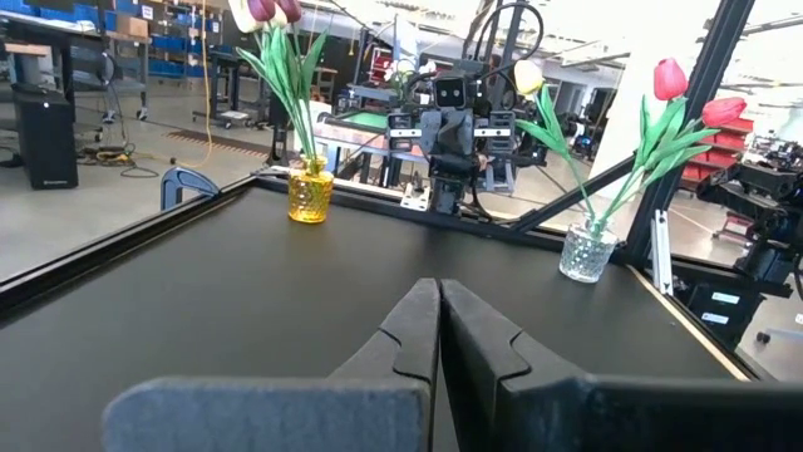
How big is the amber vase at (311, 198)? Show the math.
Physical span ~ 9.1 cm
Endpoints: (311, 165), (311, 222)
Apparent span = 222 - 165 = 57 px
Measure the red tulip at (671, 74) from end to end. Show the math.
Physical span ~ 4.6 cm
Endpoints: (671, 58), (671, 99)
Apparent span = 99 - 58 = 41 px
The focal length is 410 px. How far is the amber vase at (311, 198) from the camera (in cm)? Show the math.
Distance from the camera = focal length * physical span / apparent span = 410 * 9.1 / 57 = 65.5 cm
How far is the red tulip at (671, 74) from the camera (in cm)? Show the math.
Distance from the camera = focal length * physical span / apparent span = 410 * 4.6 / 41 = 46.0 cm
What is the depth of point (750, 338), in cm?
245.1
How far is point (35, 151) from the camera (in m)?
2.61
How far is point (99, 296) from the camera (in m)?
0.38
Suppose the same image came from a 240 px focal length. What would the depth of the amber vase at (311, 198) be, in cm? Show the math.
Distance from the camera = focal length * physical span / apparent span = 240 * 9.1 / 57 = 38.3 cm
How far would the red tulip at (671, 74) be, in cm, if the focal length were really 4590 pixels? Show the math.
Distance from the camera = focal length * physical span / apparent span = 4590 * 4.6 / 41 = 515.0 cm
